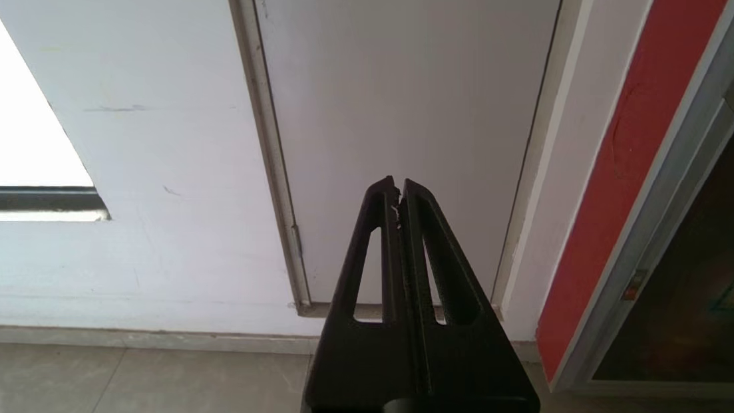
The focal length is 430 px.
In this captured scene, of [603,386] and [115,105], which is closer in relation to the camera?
[115,105]

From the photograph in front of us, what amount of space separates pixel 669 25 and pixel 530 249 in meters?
0.529

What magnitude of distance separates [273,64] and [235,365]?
0.944 meters

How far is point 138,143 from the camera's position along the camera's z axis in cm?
88.0

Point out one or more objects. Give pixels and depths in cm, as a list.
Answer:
- white panel door (412, 100): 81.6 cm

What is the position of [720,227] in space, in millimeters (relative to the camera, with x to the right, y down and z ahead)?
(567, 33, 698)

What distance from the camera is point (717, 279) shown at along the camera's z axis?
77.7 cm

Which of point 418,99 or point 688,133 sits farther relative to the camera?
point 418,99

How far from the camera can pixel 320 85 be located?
2.646 feet

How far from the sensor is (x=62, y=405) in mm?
1241

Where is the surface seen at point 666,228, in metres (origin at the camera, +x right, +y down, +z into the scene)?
(0.484, 0.035, 0.701)

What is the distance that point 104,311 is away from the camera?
128.1 cm

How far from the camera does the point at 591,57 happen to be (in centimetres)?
71.6

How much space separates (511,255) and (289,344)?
708mm

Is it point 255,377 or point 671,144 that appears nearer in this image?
point 671,144

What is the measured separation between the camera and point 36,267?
1168mm

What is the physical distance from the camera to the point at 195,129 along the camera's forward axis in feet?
2.791

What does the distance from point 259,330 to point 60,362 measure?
0.667m
